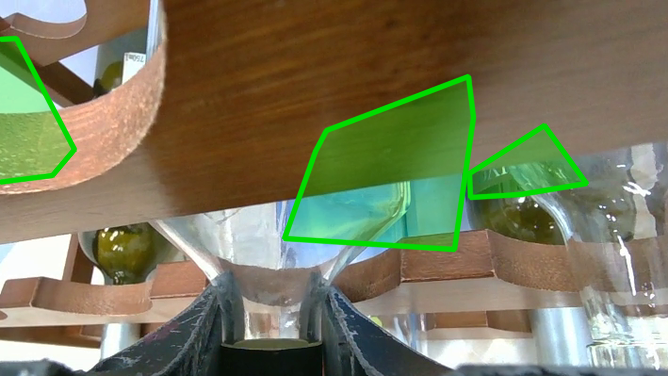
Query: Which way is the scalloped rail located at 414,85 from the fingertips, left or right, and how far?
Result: 17 mm right
